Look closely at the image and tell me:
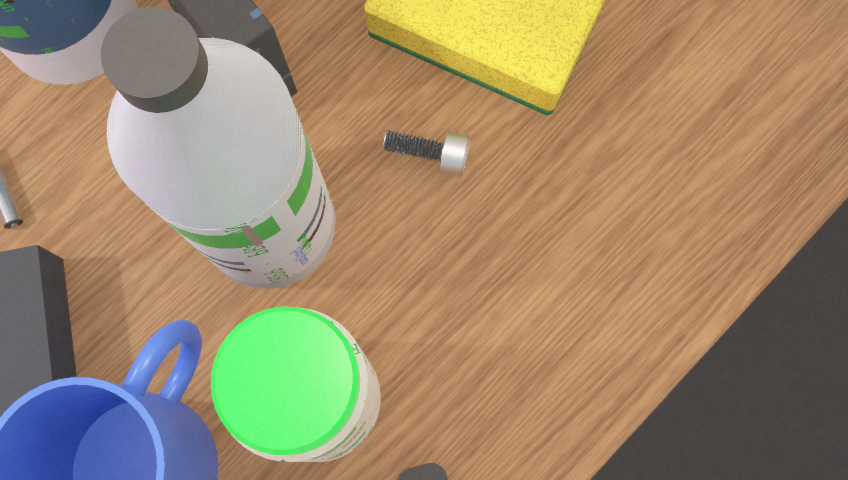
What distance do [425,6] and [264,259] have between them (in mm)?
160

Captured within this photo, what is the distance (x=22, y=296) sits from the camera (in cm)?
47.2

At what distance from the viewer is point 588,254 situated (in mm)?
508

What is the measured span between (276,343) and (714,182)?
259 millimetres

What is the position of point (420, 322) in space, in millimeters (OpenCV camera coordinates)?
(-2, 42, 501)

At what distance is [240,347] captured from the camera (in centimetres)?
38.0

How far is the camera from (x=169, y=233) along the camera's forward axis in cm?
51.3

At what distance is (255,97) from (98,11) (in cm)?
19.0

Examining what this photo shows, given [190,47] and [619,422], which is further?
[619,422]

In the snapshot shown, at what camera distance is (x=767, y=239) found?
20.01 inches

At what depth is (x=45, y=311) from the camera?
1.545 feet

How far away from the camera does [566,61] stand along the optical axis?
19.51 inches

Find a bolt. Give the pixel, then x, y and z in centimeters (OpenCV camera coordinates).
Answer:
[428,149], at (0.2, -4.7, 50.5)

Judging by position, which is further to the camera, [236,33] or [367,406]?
[236,33]

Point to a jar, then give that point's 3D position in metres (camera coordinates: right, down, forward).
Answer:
(295, 386), at (-0.049, 0.056, 0.376)

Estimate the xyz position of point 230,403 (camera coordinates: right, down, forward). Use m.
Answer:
(-0.074, 0.062, 0.375)

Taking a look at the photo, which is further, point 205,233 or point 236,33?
point 236,33

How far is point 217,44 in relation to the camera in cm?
35.1

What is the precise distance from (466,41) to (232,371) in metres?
0.216
